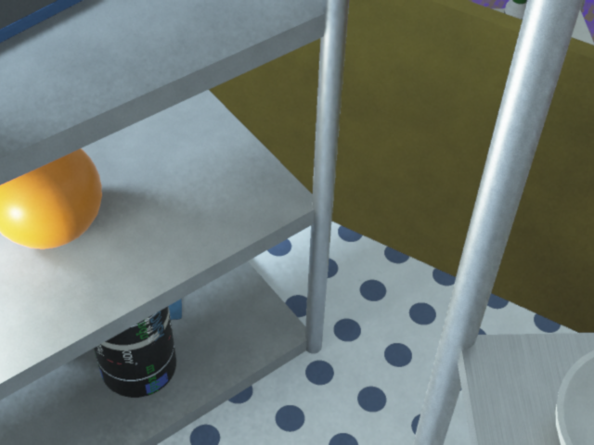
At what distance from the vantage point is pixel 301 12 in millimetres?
559

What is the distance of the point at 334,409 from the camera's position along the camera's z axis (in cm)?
81.4

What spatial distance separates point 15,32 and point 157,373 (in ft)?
1.114

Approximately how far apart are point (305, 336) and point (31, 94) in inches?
15.83

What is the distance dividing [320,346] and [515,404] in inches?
15.90

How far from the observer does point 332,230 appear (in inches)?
37.17

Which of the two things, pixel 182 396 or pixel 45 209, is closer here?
pixel 45 209

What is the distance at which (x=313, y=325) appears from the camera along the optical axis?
2.672 ft

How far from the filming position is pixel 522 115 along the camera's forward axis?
0.346 m

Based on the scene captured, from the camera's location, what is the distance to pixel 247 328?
0.845m

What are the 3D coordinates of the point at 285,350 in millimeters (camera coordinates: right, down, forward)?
(-10, 115, 830)

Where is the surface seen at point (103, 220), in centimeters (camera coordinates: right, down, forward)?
(-14.3, -0.2, 68.7)

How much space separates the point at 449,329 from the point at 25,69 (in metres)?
0.273

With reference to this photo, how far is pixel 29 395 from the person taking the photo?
2.614 ft

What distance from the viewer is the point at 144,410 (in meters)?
0.790

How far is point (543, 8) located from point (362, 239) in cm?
63.3

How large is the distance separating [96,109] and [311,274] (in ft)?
1.000

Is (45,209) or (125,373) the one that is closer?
(45,209)

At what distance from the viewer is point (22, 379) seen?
2.002 ft

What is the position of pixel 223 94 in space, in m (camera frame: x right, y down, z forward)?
(-0.094, -0.164, 1.187)
